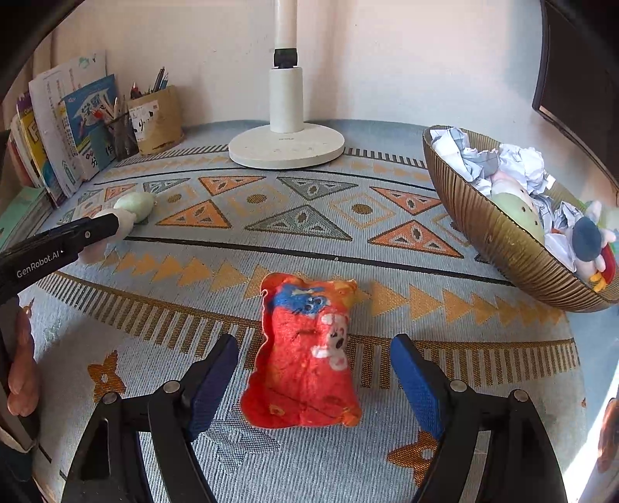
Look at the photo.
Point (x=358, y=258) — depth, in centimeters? around 17.2 cm
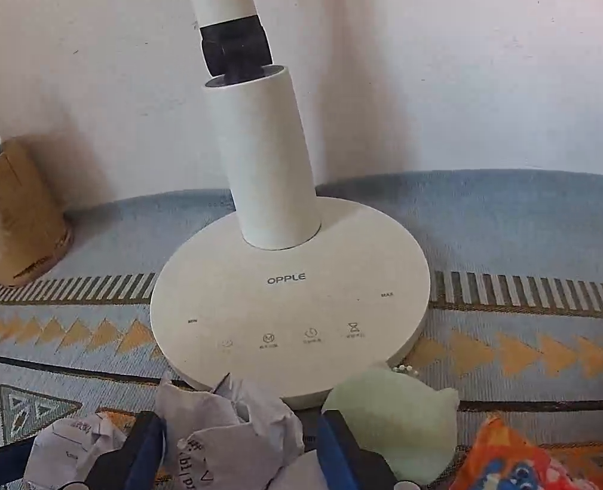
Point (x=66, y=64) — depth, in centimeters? around 23.3 cm
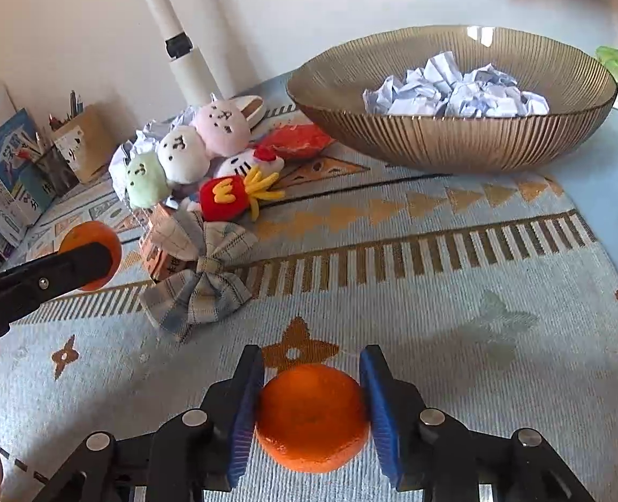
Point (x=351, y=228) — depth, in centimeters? around 21.1 cm
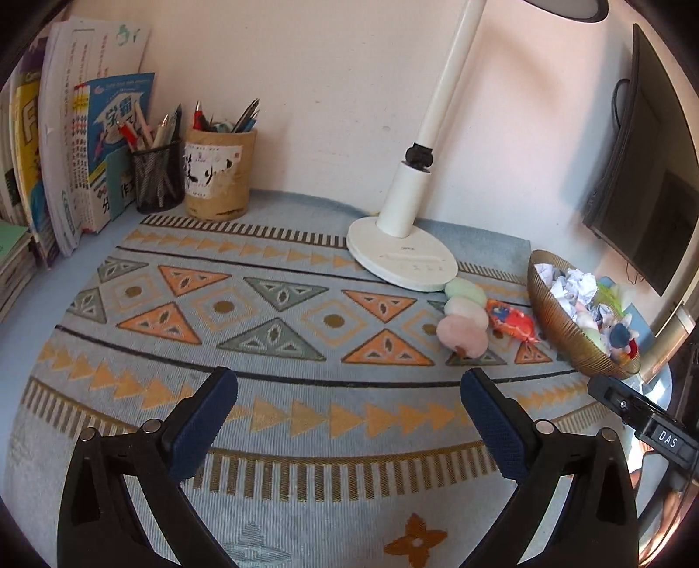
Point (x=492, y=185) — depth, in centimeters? around 40.0 cm
